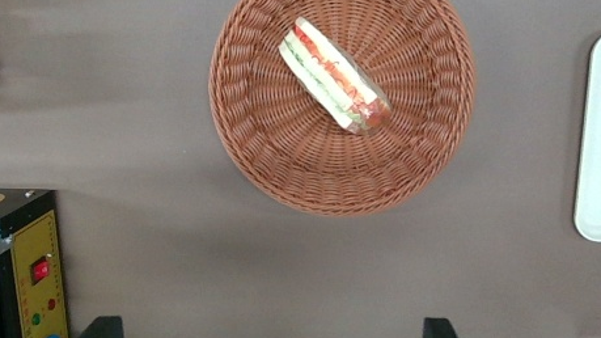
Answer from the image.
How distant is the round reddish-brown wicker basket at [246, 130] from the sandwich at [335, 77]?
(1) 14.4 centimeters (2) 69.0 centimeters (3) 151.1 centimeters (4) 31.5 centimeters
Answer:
1
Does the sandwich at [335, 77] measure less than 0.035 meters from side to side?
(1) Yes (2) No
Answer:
2
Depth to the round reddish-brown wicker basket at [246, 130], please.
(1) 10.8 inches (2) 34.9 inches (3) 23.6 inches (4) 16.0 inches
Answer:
3
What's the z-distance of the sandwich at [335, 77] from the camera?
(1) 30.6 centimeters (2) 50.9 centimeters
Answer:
2
